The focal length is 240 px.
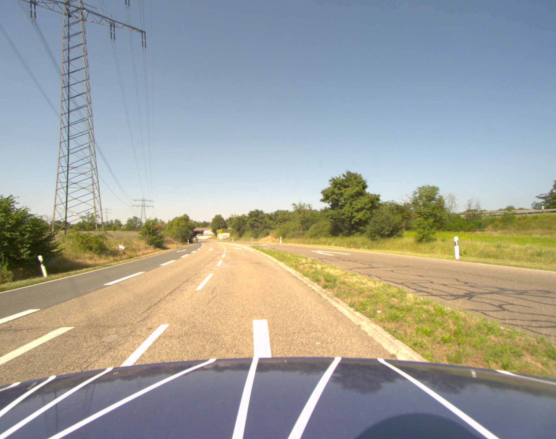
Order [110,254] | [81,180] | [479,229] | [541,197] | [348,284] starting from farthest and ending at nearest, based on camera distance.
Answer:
[541,197]
[479,229]
[81,180]
[110,254]
[348,284]

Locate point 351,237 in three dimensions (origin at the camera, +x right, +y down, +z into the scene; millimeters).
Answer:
(8626, 2263, 29993)

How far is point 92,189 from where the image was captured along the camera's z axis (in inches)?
1557

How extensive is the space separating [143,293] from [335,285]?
574 centimetres

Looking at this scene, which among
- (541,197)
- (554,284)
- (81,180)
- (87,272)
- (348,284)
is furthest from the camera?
(541,197)

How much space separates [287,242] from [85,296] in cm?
3816

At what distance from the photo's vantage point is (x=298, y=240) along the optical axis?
41.6 metres

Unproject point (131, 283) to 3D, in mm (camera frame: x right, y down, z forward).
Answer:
(-5580, 2456, 8637)

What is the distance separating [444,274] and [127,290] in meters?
11.6

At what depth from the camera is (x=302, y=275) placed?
8900 millimetres

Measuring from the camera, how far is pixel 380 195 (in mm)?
30898

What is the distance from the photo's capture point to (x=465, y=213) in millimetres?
47444

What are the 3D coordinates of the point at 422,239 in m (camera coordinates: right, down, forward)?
(10.95, 1.59, 19.67)

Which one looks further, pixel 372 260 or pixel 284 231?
pixel 284 231

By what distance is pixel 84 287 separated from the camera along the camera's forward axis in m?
8.22

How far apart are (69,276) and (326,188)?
2704 cm

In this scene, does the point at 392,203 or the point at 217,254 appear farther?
the point at 392,203

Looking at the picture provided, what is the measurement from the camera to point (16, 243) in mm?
10527

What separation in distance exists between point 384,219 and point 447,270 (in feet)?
47.1

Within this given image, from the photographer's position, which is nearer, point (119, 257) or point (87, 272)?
point (87, 272)

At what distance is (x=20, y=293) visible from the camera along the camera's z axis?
7.53m

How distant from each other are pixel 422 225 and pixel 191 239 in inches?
2077

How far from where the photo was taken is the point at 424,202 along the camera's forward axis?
19.4 m
